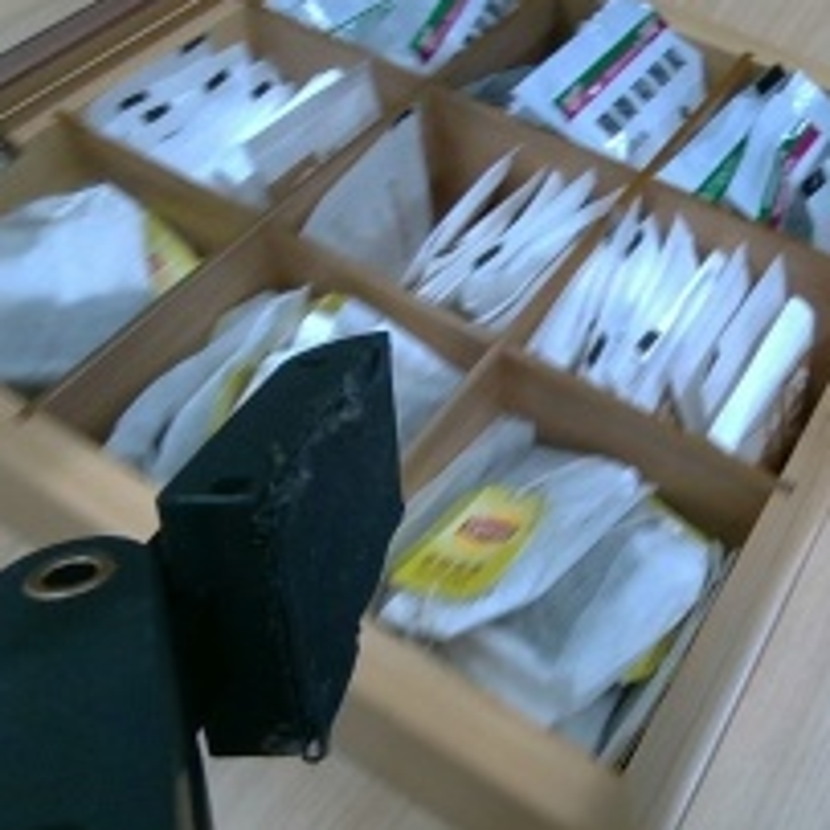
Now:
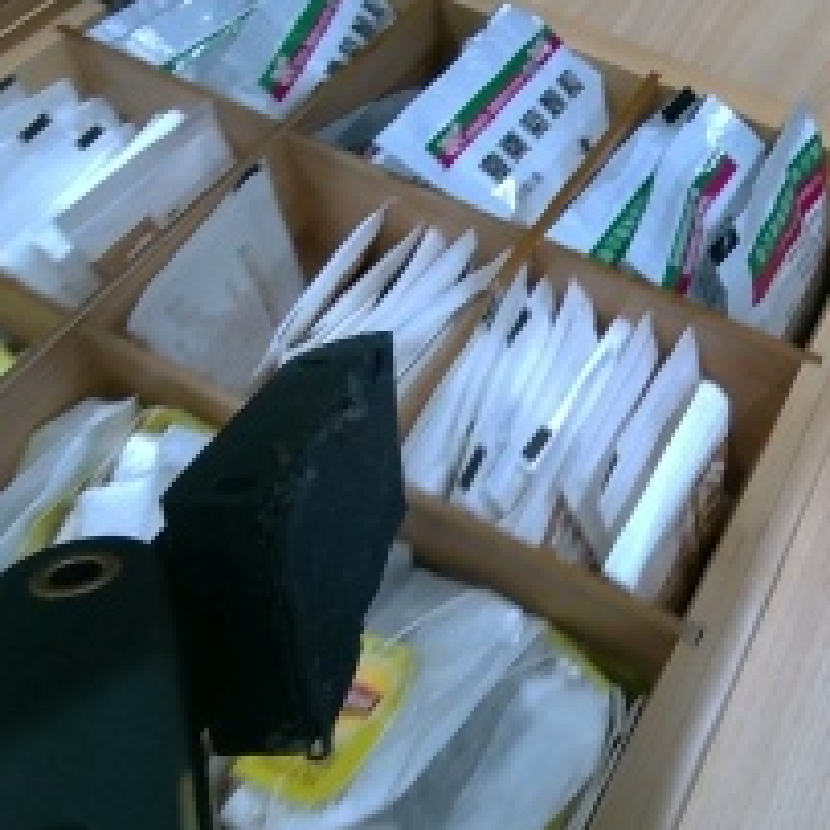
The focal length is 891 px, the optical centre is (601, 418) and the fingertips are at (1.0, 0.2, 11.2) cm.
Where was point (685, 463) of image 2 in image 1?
[776, 362]
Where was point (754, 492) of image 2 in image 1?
out of view
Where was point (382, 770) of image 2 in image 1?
[523, 574]
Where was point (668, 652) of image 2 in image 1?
[763, 504]
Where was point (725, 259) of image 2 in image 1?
[814, 194]
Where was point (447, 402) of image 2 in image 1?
[573, 300]
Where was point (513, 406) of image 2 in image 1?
[629, 307]
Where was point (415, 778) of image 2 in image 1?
[547, 588]
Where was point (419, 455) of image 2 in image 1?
[550, 340]
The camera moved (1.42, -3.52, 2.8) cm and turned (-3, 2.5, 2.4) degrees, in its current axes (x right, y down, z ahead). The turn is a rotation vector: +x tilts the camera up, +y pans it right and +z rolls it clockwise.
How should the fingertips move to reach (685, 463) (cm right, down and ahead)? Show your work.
In image 1: (776, 362)
Lens distortion: small
With the camera's turn undone = (776, 362) rotated by (3, -2.5, -2.4) degrees = (733, 309)
Shift in y = 309 − 463 = -154 px
Pixels from centre = 309 − 418 = -109 px
Depth = (focal length × move down − pixels from centre × move ahead) / shift = (891 × (-3.52) − (-109) × 2.8) / (-154) = (-3136.32 − (-305.2)) / (-154) = -2831.12 / (-154) = 18.4 cm
Right of the camera = (x − centre x) × depth / focal length = (685 − 601) × 18.4 / 891 = 1.7 cm
Down from the camera = (y − centre y) × depth / focal length = (463 − 418) × 18.4 / 891 = 0.9 cm
From the fingertips = (right, down, depth) − fingertips = (1.7, 0.9, 18.4) − (1.0, 0.2, 11.2) = (0.7, 0.7, 7.2) cm
Between the fingers? no
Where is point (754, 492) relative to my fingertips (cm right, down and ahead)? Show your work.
In image 1: out of view, so can't triangulate
Estimated depth ≈ 17.5 cm
Right of the camera = (x − centre x) × depth / focal length = (754 − 601) × 17.5 / 891 = 3.0 cm
Down from the camera = (y − centre y) × depth / focal length = (492 − 418) × 17.5 / 891 = 1.5 cm
From the fingertips = (right, down, depth) − fingertips = (3.0, 1.5, 17.5) − (1.0, 0.2, 11.2) = (2.0, 1.3, 6.3) cm
Between the fingers? no
